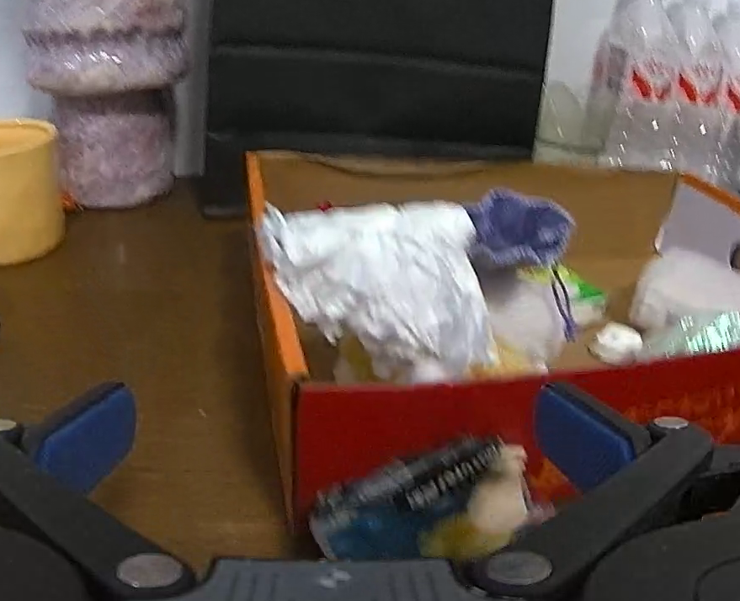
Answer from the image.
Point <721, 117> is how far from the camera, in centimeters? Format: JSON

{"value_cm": 56.4}

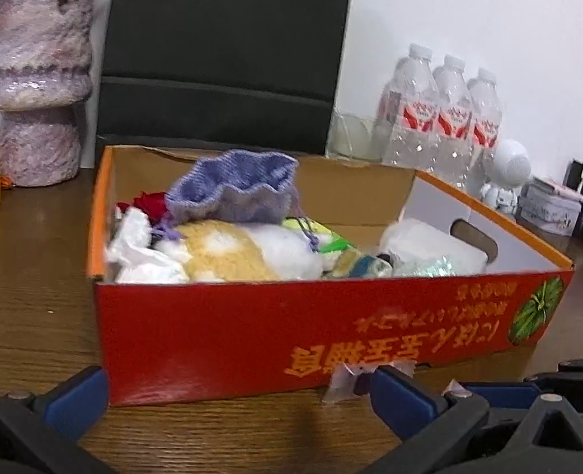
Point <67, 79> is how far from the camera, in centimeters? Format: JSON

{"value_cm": 38.3}

